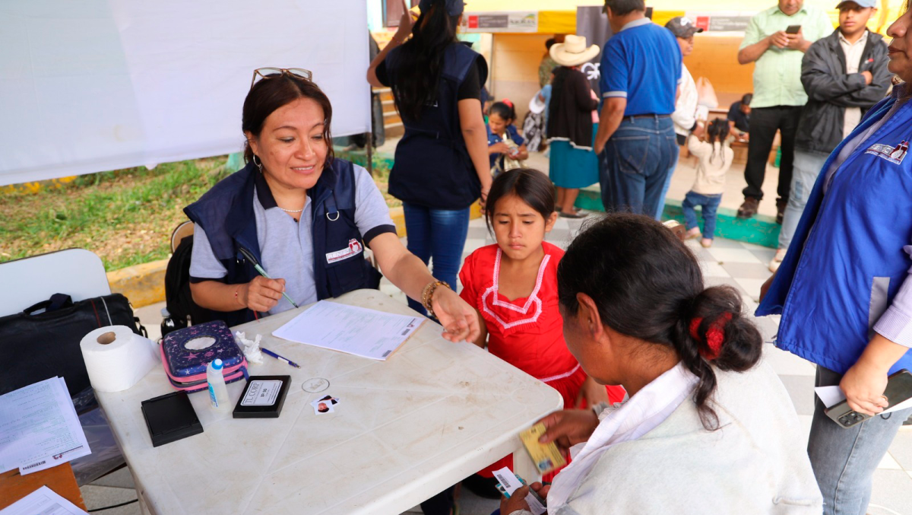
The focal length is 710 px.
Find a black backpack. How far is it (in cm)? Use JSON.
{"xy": [182, 286], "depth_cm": 159.3}
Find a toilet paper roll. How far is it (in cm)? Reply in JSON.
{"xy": [117, 357], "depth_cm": 114.5}
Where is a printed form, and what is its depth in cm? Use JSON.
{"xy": [349, 329], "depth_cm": 135.7}
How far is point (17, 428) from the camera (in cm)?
108.0
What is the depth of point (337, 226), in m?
1.527
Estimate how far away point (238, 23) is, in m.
2.341
